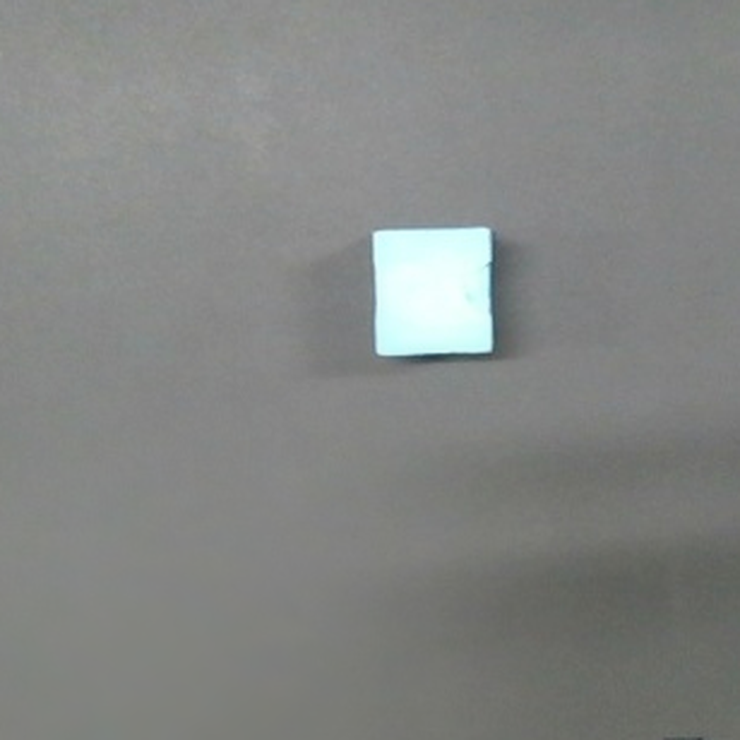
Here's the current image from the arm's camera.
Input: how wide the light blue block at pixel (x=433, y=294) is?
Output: The breadth of the light blue block at pixel (x=433, y=294) is about 6.1 cm.
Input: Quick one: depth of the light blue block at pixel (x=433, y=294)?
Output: The camera is separated from the light blue block at pixel (x=433, y=294) by 47.4 cm.
